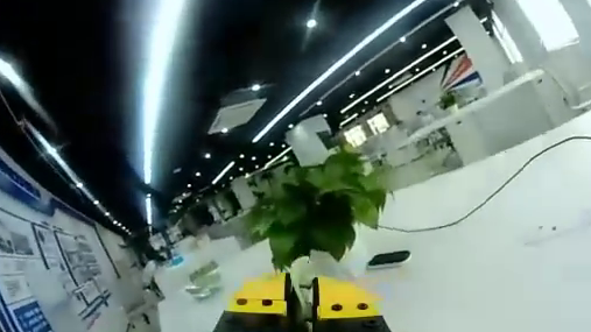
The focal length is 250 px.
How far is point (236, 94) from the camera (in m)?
3.78
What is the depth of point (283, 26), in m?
2.76
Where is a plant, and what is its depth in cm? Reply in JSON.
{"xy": [308, 210], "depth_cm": 49.0}
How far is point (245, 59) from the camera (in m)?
3.04
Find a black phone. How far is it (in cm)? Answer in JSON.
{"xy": [388, 259], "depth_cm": 55.1}
